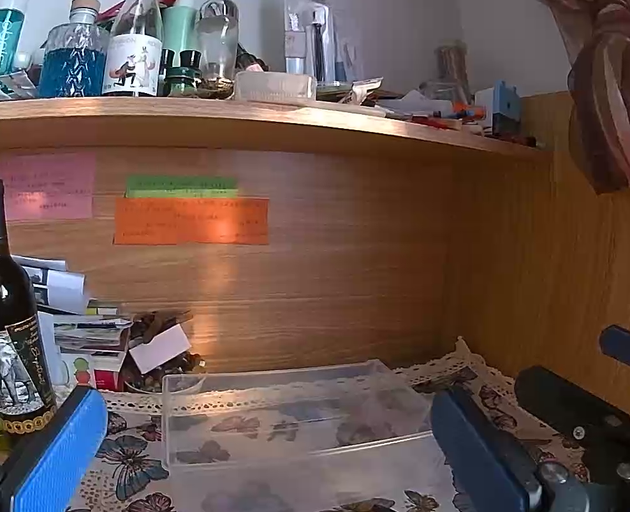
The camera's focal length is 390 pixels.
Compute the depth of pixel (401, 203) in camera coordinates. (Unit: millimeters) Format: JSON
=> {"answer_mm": 603}
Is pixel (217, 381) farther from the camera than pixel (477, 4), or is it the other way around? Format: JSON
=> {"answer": "pixel (477, 4)"}
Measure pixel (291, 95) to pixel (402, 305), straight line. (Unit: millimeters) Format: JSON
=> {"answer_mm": 435}
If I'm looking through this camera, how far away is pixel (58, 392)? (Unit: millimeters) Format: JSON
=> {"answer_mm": 332}
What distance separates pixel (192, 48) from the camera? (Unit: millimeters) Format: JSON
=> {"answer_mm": 376}
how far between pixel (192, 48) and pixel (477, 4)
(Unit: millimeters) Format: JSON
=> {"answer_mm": 519}
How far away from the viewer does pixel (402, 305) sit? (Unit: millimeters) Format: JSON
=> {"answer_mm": 634}
